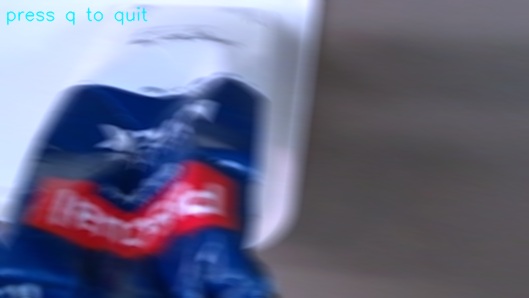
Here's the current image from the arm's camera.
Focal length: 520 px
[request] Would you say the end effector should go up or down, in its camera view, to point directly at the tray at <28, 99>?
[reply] up
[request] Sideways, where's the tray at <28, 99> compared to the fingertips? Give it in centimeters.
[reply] left 8.5
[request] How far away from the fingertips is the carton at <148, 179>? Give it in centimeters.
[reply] 5.2
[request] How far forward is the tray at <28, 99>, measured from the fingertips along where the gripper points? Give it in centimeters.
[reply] 15.2
